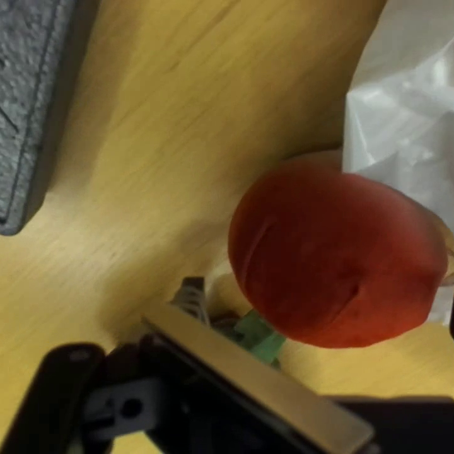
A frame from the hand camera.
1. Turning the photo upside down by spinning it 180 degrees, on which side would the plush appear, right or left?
Left.
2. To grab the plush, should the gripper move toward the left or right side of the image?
Right.
